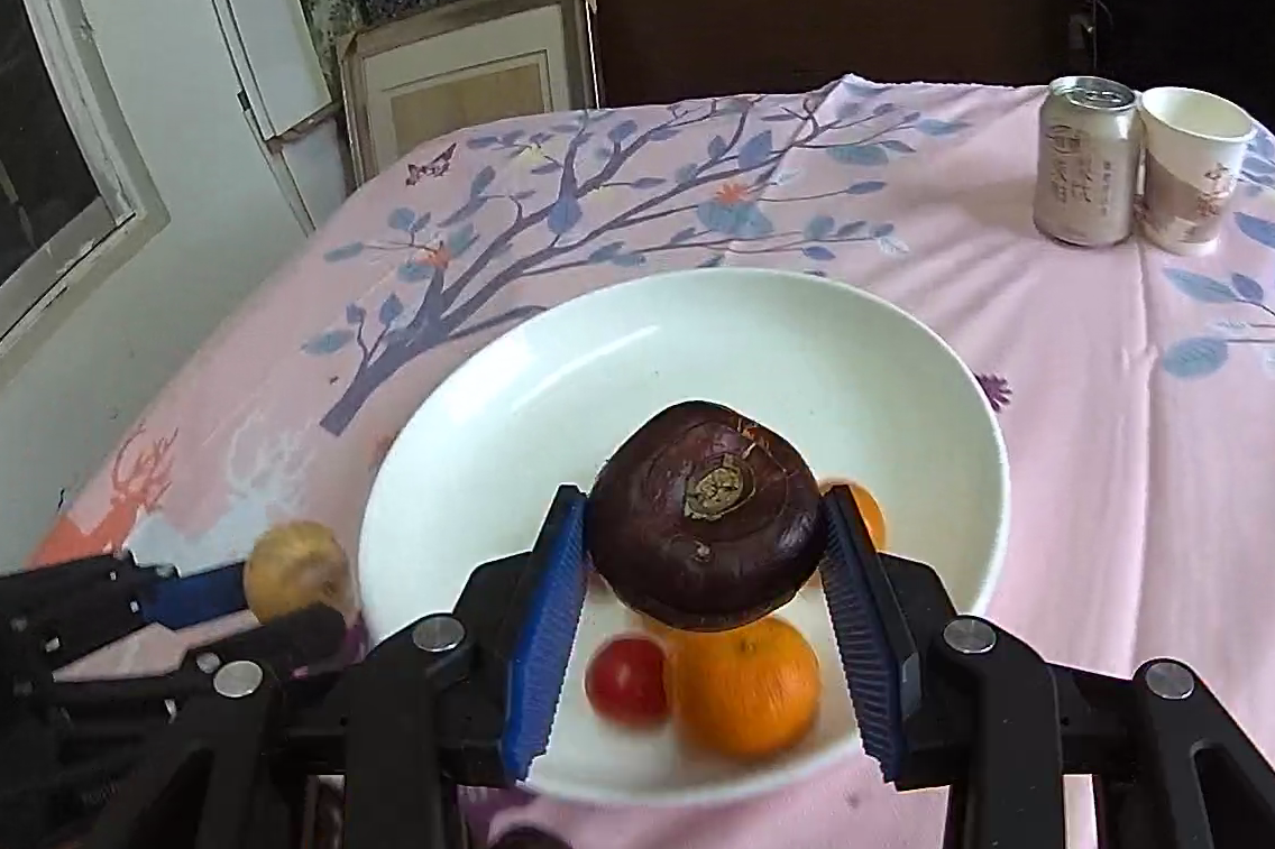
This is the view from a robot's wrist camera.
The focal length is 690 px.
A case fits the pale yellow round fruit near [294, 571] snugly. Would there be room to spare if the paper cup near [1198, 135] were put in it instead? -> No.
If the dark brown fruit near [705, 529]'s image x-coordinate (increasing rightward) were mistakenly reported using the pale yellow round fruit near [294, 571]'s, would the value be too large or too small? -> Too small.
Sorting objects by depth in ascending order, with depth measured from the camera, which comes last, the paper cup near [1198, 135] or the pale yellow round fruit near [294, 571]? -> The paper cup.
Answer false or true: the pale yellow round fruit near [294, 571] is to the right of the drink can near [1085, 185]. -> False.
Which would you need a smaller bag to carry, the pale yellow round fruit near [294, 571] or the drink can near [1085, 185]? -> The pale yellow round fruit.
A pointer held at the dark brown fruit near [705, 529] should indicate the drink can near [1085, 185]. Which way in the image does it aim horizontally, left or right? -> Right.
